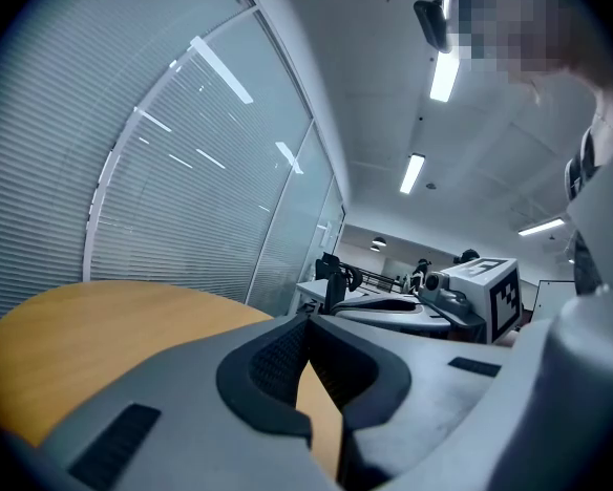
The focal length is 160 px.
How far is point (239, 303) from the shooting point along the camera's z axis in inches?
30.86

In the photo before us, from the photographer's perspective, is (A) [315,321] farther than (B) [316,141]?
No

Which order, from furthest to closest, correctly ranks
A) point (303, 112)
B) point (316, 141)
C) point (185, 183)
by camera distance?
point (316, 141) > point (303, 112) > point (185, 183)

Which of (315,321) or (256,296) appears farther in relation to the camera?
(256,296)

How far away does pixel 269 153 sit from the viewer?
1022mm

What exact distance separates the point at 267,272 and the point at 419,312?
1.45 m

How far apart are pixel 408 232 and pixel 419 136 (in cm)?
239.7

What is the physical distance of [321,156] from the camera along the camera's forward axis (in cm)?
178.2

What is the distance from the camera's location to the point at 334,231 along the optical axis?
3533 mm

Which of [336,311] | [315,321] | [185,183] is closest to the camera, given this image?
[315,321]

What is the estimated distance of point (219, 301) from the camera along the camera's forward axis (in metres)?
0.71

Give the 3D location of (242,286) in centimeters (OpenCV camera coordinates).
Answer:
(-51.9, 34.2, 123.2)

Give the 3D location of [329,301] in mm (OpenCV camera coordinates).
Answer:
(122, 306, 832)

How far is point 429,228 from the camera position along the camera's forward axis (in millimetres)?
3610

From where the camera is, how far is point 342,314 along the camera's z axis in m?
0.14

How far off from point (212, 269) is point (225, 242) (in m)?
0.18

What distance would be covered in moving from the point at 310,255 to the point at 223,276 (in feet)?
5.16

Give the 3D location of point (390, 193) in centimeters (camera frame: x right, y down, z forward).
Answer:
(230.7, -140.9, 388.3)

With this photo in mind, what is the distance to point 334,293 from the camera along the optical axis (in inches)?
34.98

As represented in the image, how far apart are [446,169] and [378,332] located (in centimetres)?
412.9

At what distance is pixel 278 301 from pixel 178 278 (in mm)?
1353

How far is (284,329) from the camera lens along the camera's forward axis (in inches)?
3.44

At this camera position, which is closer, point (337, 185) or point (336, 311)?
point (336, 311)
